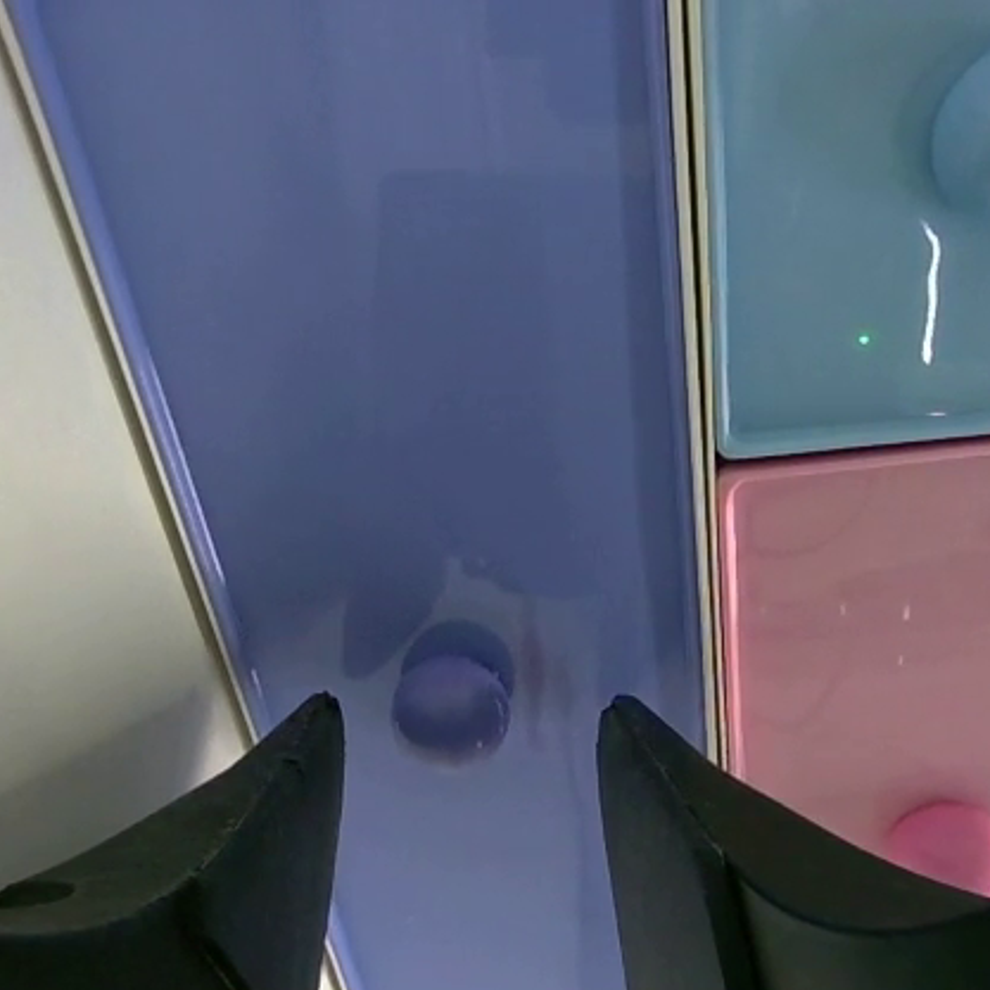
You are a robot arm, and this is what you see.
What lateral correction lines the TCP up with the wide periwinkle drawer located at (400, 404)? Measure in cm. I need to move sideways to line up with the wide periwinkle drawer located at (400, 404), and the move is 0.9 cm left.
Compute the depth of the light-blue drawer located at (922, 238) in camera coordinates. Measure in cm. Measured from the camera, the light-blue drawer located at (922, 238) is 11.3 cm away.
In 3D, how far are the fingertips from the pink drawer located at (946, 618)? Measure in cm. From the end effector fingertips to the pink drawer located at (946, 618) it is 7.4 cm.
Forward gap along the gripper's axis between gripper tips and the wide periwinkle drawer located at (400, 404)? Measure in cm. Ignoring sideways offset, the wide periwinkle drawer located at (400, 404) is ahead of the fingertips along the gripper's pointing direction by 2.4 cm.
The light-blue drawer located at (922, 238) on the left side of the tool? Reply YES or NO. NO
